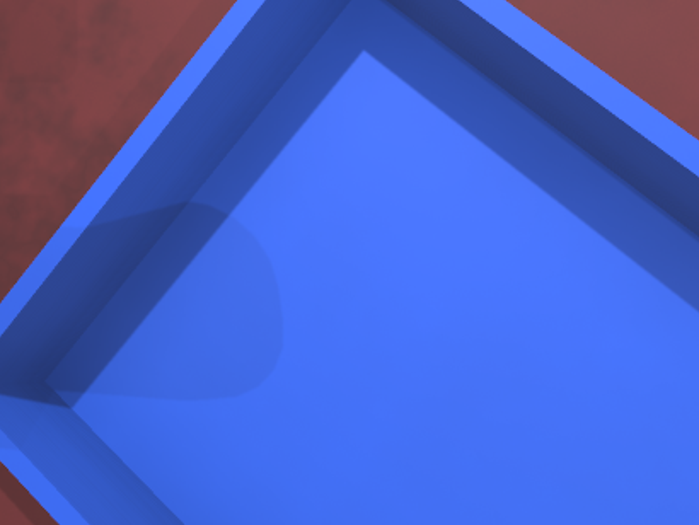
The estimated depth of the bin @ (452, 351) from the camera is 26.7cm.
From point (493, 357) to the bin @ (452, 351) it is 1.4cm.
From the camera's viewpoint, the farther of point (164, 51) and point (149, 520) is point (164, 51).
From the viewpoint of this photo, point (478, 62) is 26.8cm away.
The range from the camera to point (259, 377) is 27.9cm.
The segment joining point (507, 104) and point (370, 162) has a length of 5.2cm.
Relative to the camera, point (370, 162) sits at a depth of 28.0cm.
